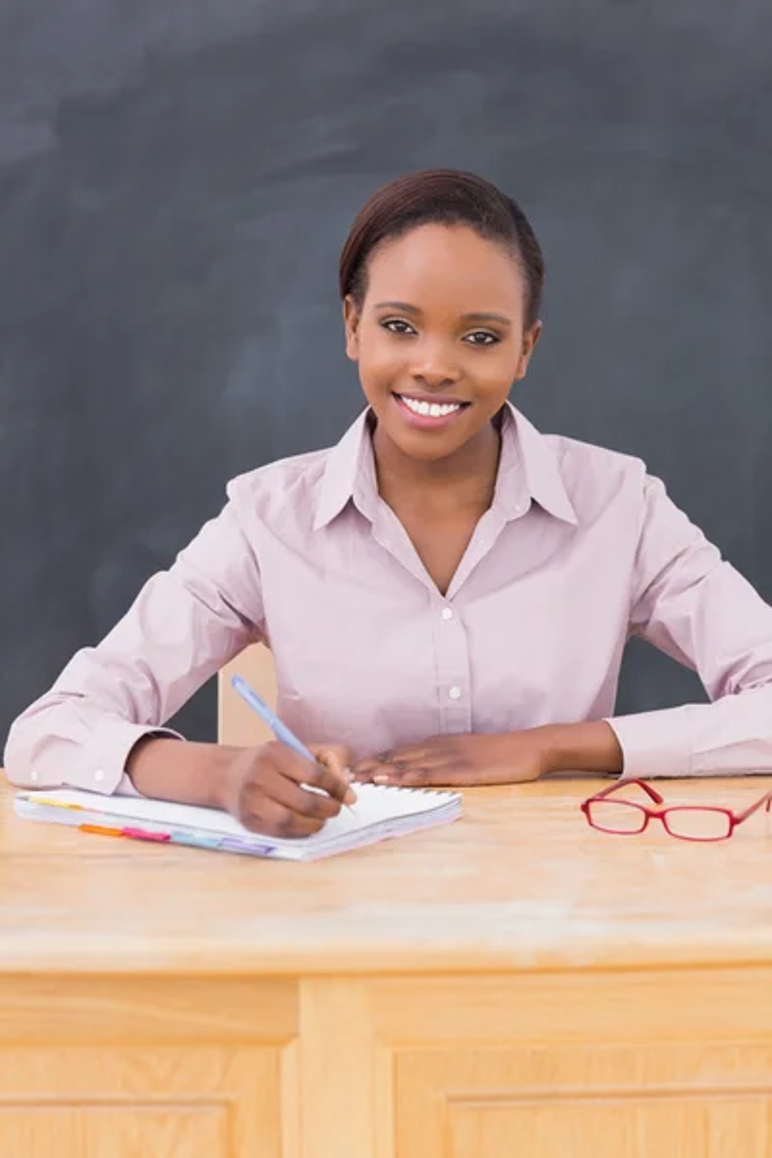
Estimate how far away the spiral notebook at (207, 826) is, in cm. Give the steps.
Endpoints: (19, 815), (459, 812)
Physical size ≈ 29.9 cm
Size in pixels = sqrt((459 - 19)^2 + (815 - 812)^2) = 440 px
Focal length ≈ 2490 px
Depth = focal length * physical size / size in pixels = 2490 * 29.9 / 440 = 169.2 cm
